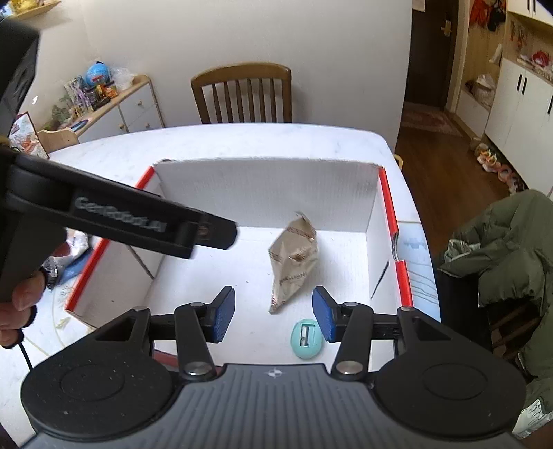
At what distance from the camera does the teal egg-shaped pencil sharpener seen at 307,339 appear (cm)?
22.9
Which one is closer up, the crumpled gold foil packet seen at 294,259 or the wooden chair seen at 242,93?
crumpled gold foil packet
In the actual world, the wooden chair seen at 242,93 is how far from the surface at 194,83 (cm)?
22.6
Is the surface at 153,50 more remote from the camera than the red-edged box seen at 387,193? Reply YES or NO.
YES.
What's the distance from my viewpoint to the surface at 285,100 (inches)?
39.5
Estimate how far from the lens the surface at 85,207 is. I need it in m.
0.073
